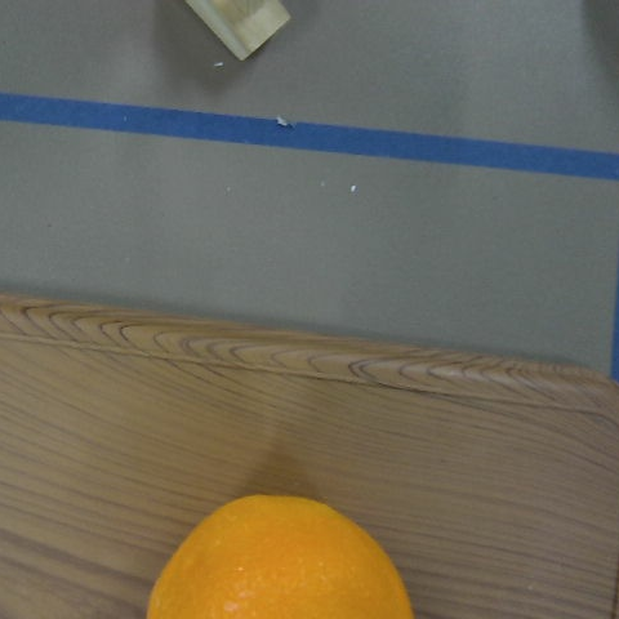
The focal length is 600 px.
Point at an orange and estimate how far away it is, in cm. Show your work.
Position in the image: (268, 557)
Endpoints: (172, 557), (388, 557)
Size in the image = 388 - 172 = 216 px
Actual size ≈ 6.2 cm
Depth = focal length * actual size / size in the image = 600 * 6.2 / 216 = 17.2 cm
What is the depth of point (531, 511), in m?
0.211
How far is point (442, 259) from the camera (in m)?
0.225
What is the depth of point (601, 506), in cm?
21.2
